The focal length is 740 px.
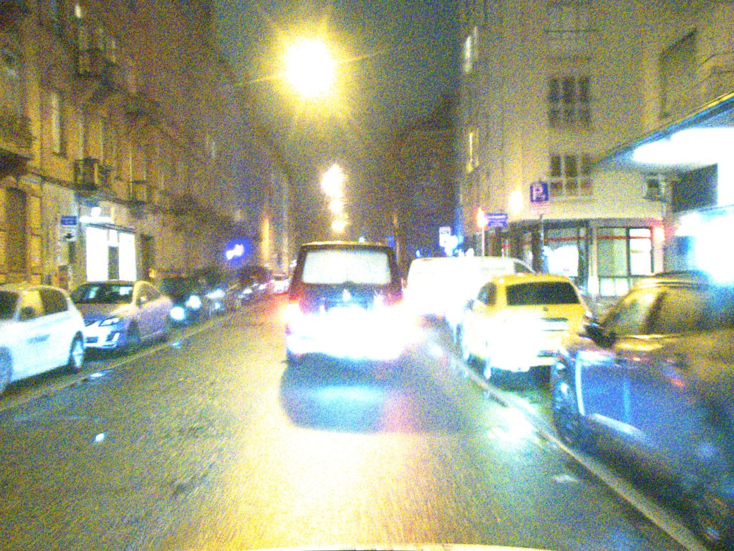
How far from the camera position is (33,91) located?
21130 mm

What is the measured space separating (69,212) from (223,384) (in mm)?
14322

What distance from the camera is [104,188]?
25.0 m

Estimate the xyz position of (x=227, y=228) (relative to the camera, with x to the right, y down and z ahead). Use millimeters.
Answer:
(-9820, -3115, 51875)

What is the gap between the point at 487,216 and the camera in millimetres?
19007

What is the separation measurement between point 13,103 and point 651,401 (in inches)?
794

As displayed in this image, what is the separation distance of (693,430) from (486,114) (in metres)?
35.0

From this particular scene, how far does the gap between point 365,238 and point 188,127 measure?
113 ft

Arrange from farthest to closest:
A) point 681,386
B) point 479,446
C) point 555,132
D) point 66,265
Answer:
point 555,132, point 66,265, point 479,446, point 681,386

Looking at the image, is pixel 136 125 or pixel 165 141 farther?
pixel 165 141

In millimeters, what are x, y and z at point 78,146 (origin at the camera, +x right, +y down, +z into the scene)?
(-9693, -4137, 24732)

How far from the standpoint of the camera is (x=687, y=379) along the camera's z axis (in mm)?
4464

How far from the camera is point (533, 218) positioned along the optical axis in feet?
50.0

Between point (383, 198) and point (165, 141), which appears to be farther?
point (383, 198)

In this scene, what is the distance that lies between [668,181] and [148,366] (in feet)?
39.4

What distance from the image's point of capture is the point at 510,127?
32.2 meters

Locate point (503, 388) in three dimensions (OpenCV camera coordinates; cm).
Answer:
(190, 149, 1031)

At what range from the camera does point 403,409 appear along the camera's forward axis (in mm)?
8300

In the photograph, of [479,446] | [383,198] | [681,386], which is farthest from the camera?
[383,198]

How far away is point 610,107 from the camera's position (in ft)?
99.4

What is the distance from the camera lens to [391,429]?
7532mm

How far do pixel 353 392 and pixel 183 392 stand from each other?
251 cm
